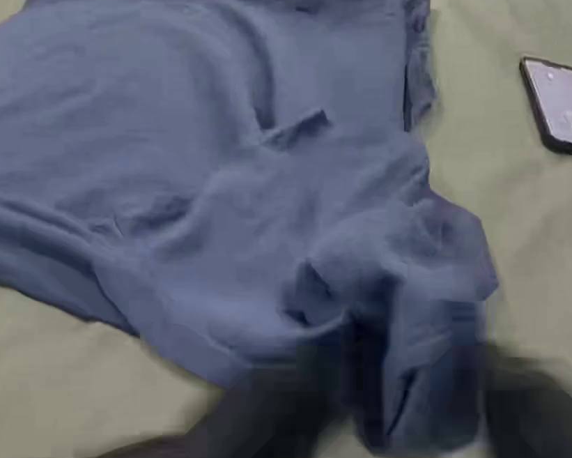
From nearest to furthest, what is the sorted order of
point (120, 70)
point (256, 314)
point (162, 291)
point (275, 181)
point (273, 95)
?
point (256, 314), point (162, 291), point (275, 181), point (273, 95), point (120, 70)

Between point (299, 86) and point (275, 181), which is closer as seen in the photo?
point (275, 181)

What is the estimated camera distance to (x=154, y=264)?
0.588 feet

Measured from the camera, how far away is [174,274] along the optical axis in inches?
6.96

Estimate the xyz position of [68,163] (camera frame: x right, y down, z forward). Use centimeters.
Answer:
(-14.2, -3.5, 23.6)

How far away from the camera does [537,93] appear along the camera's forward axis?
294 mm

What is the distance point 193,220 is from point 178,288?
0.04 metres

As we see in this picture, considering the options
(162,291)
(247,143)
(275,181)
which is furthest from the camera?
(247,143)

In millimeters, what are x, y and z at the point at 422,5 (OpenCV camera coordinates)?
(152, -269, 403)

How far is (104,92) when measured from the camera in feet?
0.95

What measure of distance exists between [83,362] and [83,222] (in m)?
0.07

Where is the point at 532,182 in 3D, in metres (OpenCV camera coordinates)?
(0.164, -0.028, 0.228)

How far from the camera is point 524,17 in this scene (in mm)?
467

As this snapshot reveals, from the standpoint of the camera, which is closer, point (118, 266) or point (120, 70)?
point (118, 266)

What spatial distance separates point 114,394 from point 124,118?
188 mm

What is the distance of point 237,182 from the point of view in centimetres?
21.0

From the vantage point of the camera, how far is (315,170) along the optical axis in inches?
8.44

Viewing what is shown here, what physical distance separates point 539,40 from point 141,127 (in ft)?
1.60

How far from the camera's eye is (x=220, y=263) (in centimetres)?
18.1

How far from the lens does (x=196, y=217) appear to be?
0.20 meters

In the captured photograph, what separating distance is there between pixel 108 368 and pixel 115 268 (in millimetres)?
44

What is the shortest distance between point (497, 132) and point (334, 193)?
16.3 centimetres

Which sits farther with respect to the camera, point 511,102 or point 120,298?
point 511,102
